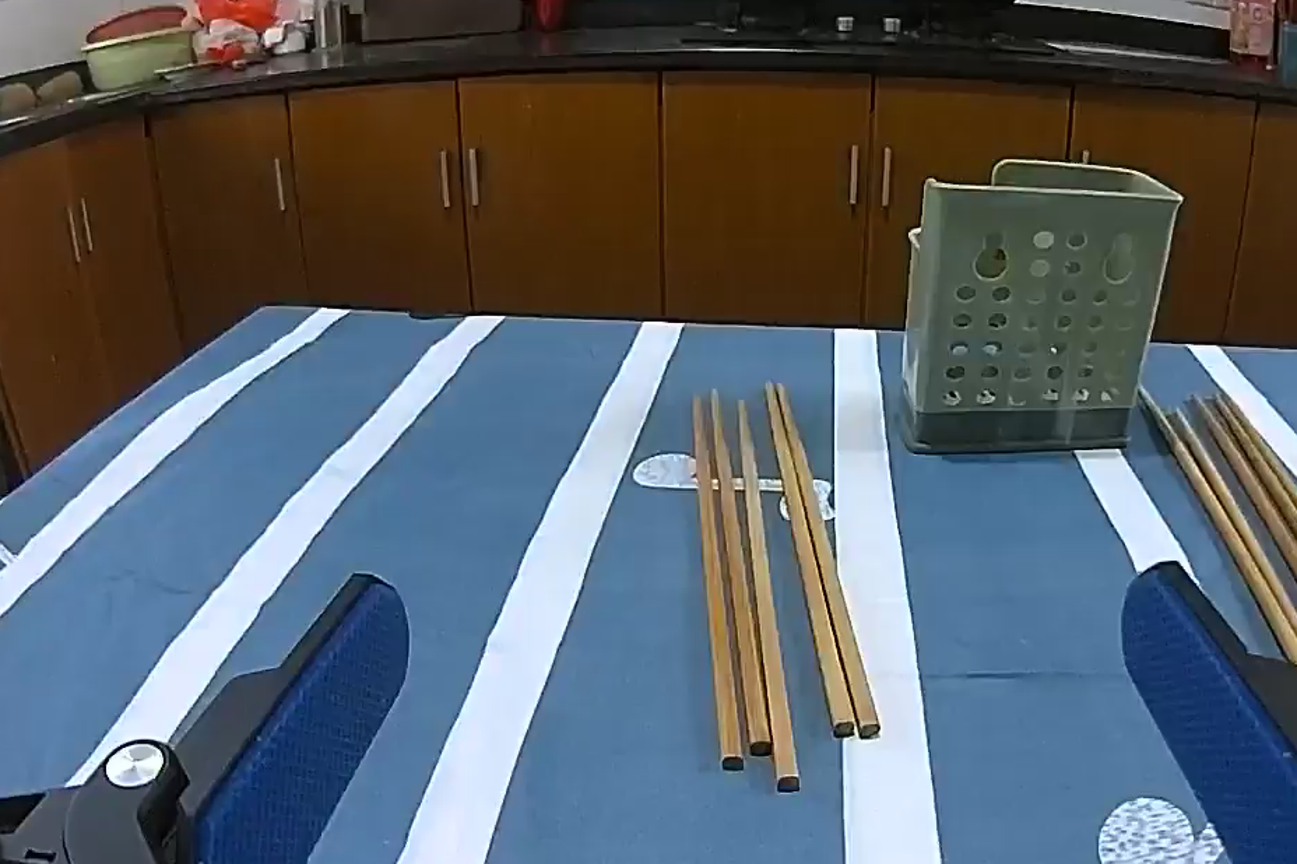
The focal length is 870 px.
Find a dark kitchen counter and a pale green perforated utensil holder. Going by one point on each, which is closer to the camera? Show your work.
Dark kitchen counter: pixel (491, 66), depth ≈ 147.1 cm
Pale green perforated utensil holder: pixel (1029, 318), depth ≈ 42.2 cm
Comparison: 42.2 < 147.1
Answer: pale green perforated utensil holder
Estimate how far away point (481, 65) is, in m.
1.472
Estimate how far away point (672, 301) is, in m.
1.645
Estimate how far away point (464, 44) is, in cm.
173.2
